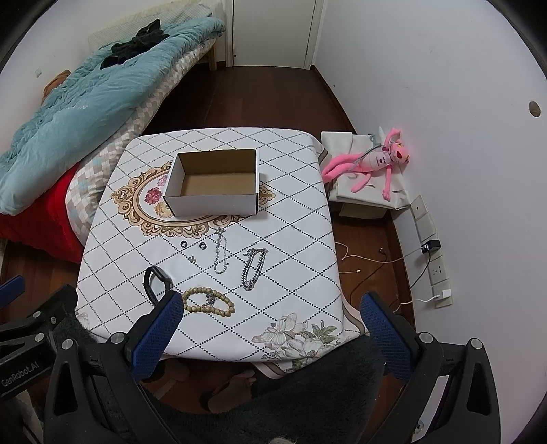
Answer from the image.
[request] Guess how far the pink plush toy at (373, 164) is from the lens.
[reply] 80.1cm
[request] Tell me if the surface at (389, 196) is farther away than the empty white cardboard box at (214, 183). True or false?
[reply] true
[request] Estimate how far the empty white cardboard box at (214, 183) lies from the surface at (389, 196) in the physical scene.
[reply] 69.9cm
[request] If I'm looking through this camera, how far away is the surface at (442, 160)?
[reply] 52.6cm
